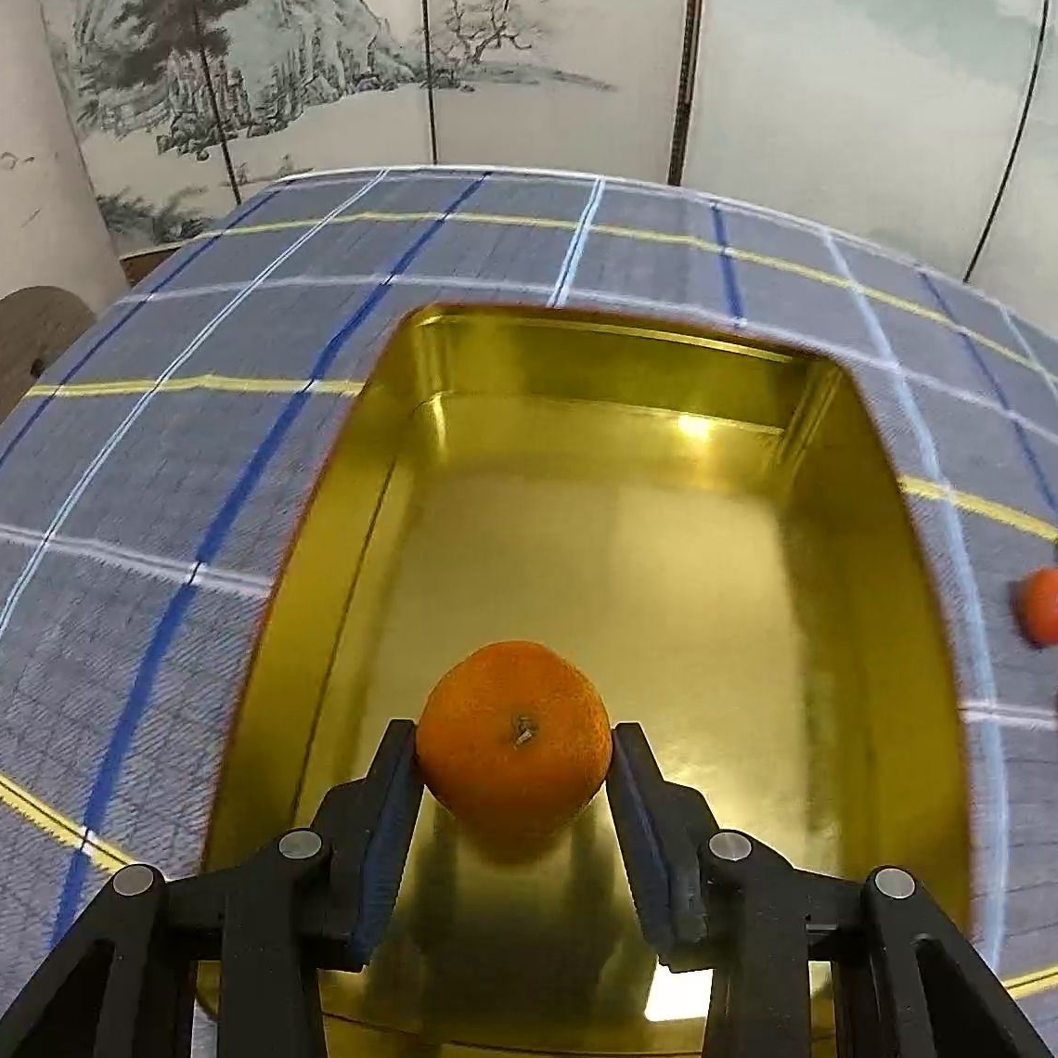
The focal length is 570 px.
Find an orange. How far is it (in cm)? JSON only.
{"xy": [511, 731], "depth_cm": 9.8}
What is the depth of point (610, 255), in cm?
32.3
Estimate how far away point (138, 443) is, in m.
0.236
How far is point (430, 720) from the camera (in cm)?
10.6
